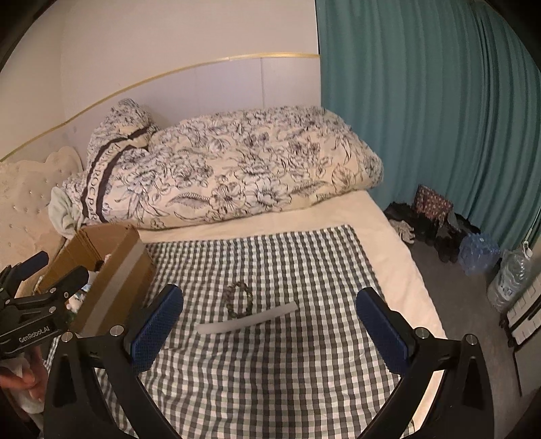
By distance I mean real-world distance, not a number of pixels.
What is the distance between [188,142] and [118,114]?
0.575 metres

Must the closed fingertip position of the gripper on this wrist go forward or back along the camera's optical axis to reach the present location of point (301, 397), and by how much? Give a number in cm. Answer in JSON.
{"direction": "forward", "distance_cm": 10.4}

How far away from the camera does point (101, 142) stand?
0.638 meters

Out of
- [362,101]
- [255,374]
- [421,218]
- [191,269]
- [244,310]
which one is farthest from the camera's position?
[421,218]

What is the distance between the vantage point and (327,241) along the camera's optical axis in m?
0.496

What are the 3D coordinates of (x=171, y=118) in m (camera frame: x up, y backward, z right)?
(0.687, -1.088, -0.627)

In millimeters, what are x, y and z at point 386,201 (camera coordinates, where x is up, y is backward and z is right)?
(209, -1492, 941)

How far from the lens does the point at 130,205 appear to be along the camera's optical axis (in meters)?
0.542

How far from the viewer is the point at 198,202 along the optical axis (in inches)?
22.48

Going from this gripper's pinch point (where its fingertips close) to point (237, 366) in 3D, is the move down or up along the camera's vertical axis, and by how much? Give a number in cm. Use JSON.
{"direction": "down", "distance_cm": 19.2}

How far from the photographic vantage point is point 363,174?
64.2cm

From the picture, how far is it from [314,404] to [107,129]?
120.0cm

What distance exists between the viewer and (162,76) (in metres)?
0.910

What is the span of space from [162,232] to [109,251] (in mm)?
194

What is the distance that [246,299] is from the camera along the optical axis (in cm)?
40.5

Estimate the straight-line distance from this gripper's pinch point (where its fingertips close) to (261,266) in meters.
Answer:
0.339

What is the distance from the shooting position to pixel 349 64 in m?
0.905

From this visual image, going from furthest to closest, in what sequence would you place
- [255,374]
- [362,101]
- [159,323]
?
[362,101] > [255,374] > [159,323]

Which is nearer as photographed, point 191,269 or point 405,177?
point 191,269

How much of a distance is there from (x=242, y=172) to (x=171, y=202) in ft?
0.747

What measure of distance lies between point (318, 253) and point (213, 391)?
14.44 inches

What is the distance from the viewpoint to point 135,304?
355 millimetres

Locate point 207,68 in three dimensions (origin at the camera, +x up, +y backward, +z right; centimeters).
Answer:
(92.0, -91.6, -36.3)

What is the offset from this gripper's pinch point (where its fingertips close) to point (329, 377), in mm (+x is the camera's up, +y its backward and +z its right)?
(-199, -126, 92)

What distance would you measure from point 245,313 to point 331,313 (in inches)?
6.36

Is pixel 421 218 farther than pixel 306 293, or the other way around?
pixel 421 218
